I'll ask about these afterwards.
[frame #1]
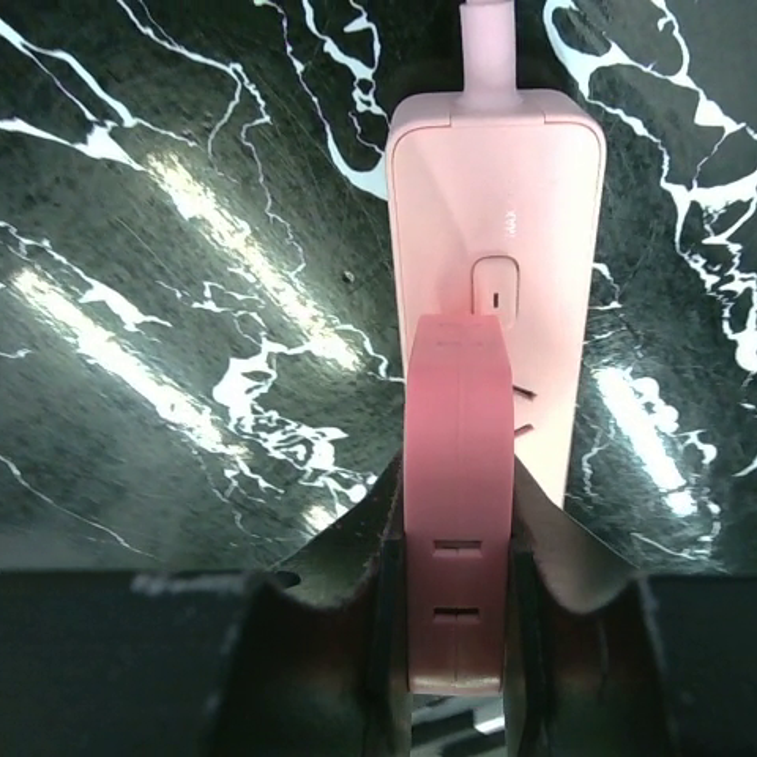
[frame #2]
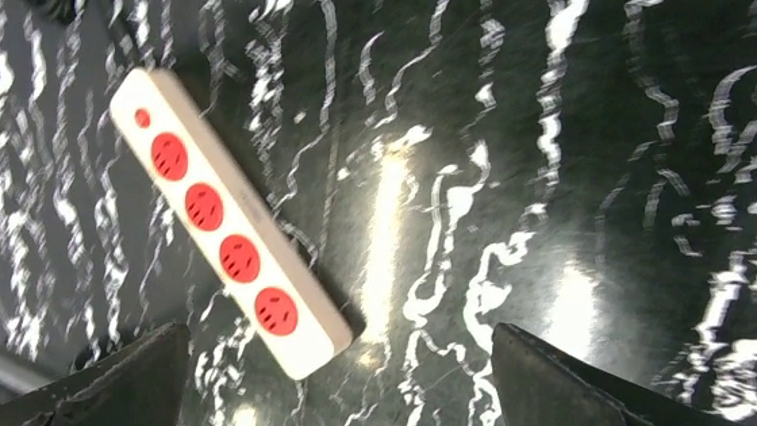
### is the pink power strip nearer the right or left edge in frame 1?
right

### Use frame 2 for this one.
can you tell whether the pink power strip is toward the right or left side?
left

